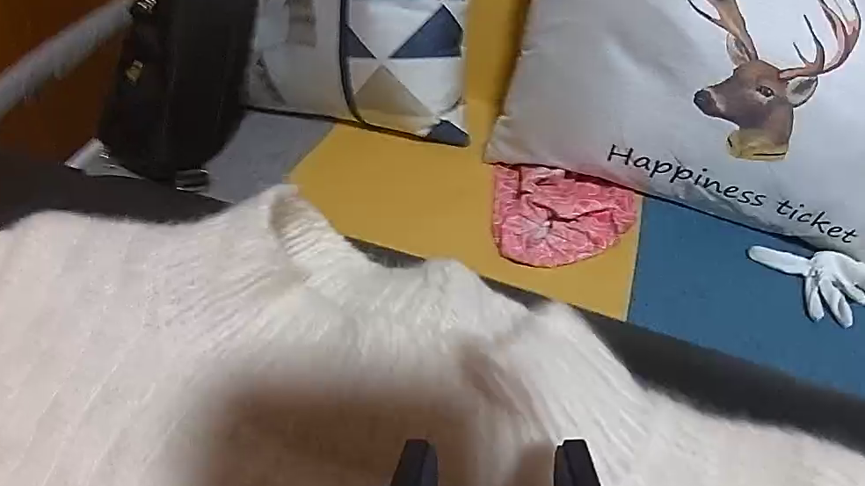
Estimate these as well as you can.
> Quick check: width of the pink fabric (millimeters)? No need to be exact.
About 140 mm.
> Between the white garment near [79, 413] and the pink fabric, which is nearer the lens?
The white garment.
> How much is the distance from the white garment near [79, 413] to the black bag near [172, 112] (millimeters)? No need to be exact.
About 509 mm.
